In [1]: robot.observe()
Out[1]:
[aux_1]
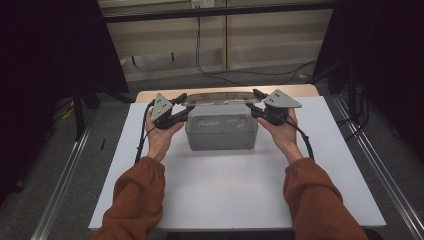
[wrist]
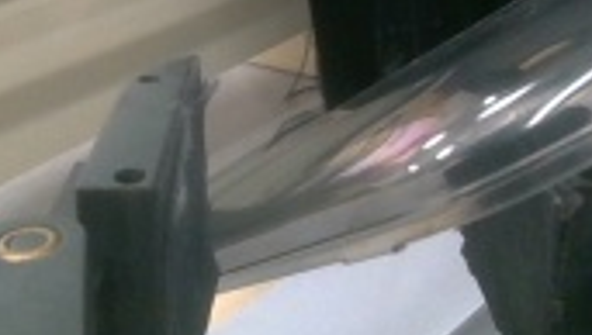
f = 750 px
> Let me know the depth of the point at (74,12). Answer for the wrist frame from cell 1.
1.42 metres
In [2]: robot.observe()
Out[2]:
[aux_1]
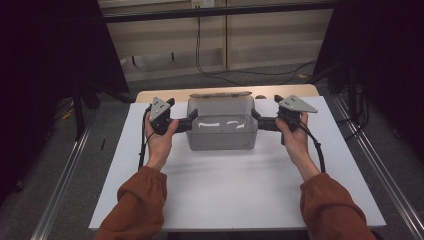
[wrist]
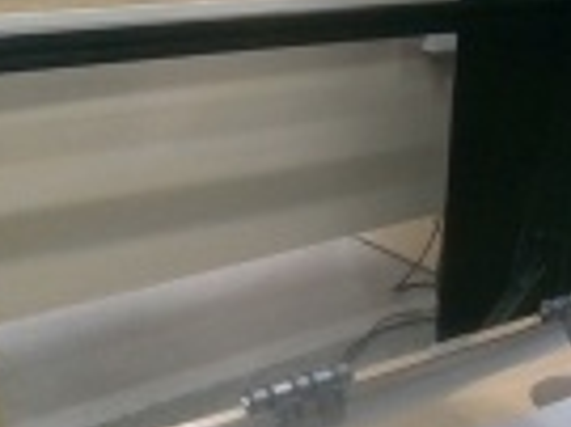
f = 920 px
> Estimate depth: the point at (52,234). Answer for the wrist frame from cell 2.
1.46 metres
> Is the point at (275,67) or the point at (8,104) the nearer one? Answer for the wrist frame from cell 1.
the point at (8,104)
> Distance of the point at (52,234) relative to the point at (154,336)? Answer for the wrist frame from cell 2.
0.54 metres
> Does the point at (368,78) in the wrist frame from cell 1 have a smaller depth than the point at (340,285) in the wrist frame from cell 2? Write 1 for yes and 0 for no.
1
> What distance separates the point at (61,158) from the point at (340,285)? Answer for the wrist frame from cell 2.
0.94 metres
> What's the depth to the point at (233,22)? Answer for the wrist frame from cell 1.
1.70 metres
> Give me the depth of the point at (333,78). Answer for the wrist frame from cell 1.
1.51 metres
